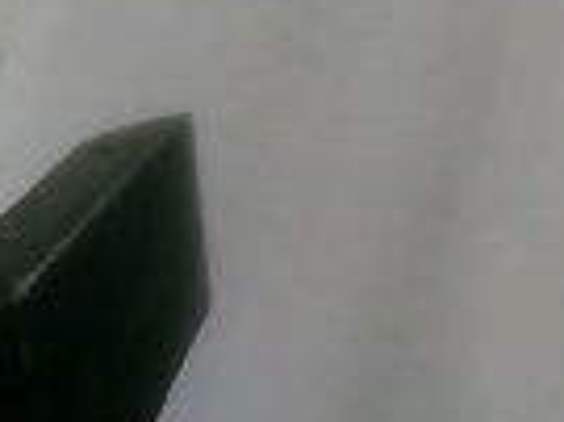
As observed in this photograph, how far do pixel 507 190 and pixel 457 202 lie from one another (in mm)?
14

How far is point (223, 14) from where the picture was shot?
249mm

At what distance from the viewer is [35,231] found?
80 millimetres

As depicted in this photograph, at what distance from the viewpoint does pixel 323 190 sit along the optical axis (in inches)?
9.82

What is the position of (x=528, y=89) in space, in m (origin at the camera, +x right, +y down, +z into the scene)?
(0.066, -0.033, 0.236)

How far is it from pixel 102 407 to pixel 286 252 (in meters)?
0.171

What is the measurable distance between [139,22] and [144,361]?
0.581 ft

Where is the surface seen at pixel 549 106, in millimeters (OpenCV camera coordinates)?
(72, -28, 236)

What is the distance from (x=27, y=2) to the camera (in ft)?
0.848

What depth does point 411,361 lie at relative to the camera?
0.822ft

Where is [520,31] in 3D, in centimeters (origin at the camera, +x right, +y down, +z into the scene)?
(6.4, -4.8, 23.5)

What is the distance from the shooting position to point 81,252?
0.260 feet

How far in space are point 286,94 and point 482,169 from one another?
0.187ft

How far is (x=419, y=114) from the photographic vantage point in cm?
24.2

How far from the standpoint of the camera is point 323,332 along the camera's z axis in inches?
10.00

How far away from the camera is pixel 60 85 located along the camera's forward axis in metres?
0.259
